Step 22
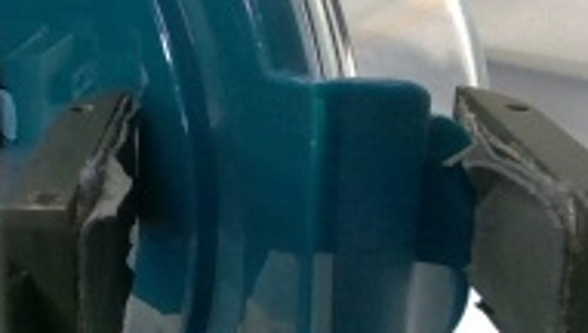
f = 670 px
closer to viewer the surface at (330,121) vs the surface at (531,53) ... The surface at (330,121)
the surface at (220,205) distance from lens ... 89 mm
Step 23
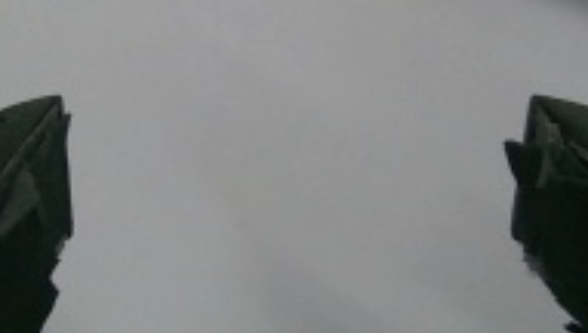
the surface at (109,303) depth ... 197 mm
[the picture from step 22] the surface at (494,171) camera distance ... 84 mm
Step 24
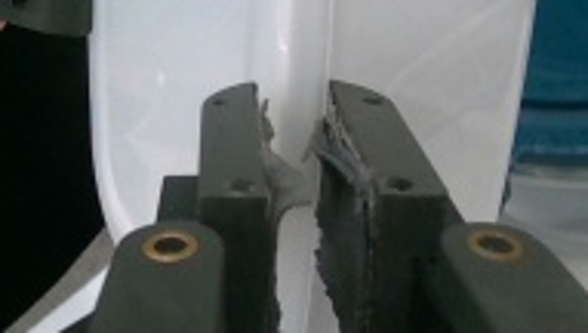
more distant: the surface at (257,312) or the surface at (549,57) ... The surface at (549,57)
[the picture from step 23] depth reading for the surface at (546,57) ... 209 mm
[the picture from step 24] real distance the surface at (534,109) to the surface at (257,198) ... 150 mm
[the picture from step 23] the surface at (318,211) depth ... 200 mm
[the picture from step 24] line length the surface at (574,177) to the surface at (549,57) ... 42 mm
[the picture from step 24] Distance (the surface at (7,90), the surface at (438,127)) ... 1058 mm
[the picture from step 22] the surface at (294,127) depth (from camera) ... 75 mm
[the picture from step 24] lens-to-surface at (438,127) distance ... 145 mm
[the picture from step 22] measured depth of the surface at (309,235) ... 77 mm
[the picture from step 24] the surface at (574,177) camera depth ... 193 mm
